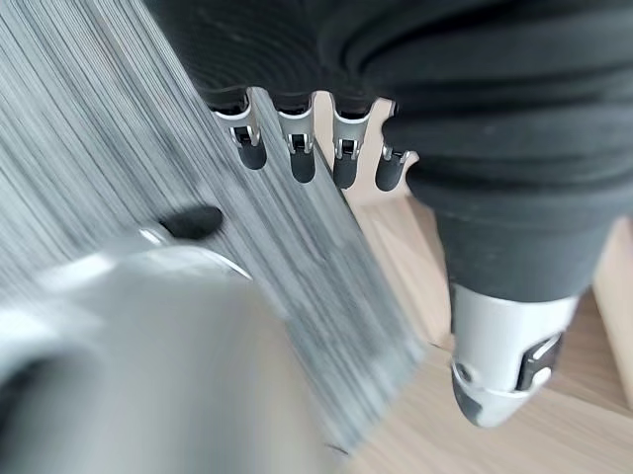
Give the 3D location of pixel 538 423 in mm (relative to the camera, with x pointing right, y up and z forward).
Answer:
(345, -271, 502)

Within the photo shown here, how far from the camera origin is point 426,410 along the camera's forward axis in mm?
661

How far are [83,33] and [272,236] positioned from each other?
459mm

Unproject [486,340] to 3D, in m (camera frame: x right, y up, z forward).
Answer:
(0.034, -0.018, 0.066)

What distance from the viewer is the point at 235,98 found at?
0.370ft

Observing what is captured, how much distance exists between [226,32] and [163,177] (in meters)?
0.574

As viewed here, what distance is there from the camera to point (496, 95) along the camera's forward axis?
4.3 centimetres

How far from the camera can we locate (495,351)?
0.066 m

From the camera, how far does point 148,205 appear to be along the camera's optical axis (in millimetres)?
549

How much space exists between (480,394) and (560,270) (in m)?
0.038

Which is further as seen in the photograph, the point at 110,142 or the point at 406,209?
the point at 406,209

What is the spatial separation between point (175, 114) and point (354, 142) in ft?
1.739

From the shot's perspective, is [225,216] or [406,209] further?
[406,209]

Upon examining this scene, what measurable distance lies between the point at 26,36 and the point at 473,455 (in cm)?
99.4

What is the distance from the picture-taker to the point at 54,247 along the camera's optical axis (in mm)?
494

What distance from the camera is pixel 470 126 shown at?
0.152 feet

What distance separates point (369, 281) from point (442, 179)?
714mm

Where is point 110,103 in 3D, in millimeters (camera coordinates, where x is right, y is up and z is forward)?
(-361, 257, 524)

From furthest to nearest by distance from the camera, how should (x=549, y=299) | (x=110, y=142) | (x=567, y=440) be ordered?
1. (x=110, y=142)
2. (x=567, y=440)
3. (x=549, y=299)

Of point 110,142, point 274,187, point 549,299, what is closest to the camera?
point 549,299

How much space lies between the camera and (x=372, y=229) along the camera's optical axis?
705mm

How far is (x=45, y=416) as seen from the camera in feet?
0.596

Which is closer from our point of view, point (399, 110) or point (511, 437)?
point (399, 110)
